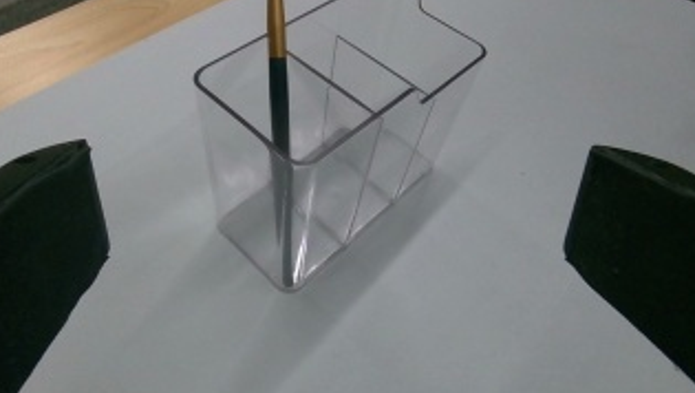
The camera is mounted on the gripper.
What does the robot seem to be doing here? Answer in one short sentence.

It seems to be putting a thin stick-like item into a clear divided container or taking it out.

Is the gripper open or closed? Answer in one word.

Open

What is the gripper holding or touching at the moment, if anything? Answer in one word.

Nothing

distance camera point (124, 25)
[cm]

37.4 centimetres

